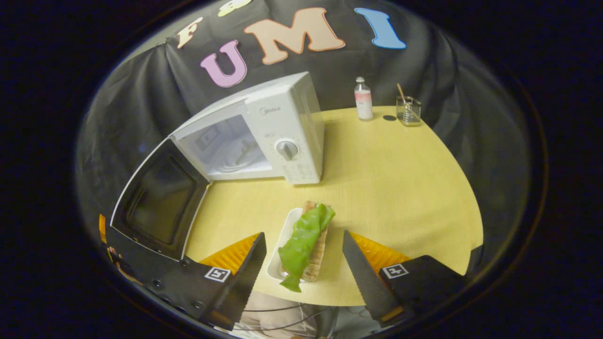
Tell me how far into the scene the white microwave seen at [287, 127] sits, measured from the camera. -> 0.240 meters or so.
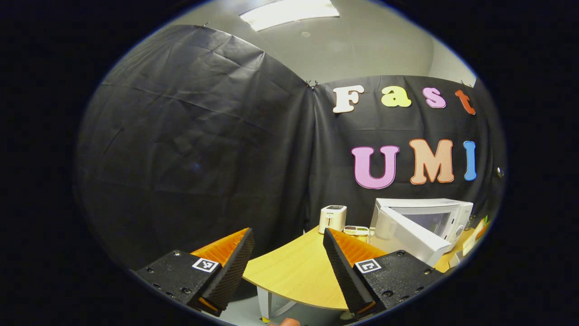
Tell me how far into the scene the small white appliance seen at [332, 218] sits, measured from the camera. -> 0.662 meters or so.
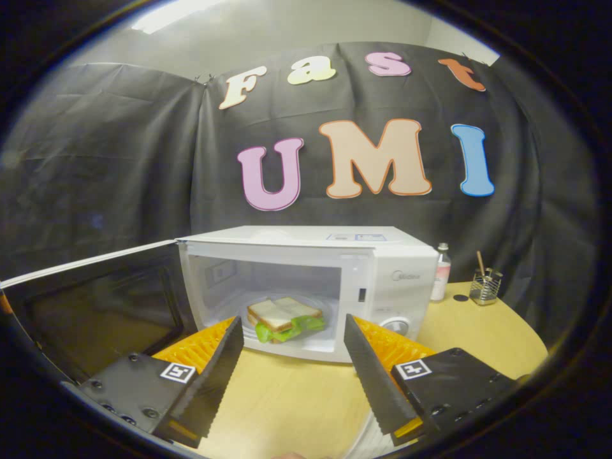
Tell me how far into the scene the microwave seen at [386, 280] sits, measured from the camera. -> 0.213 meters or so.
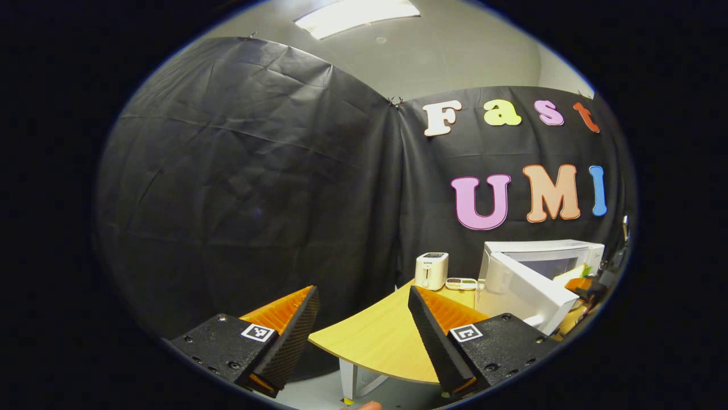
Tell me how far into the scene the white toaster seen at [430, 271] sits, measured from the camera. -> 0.656 meters or so.
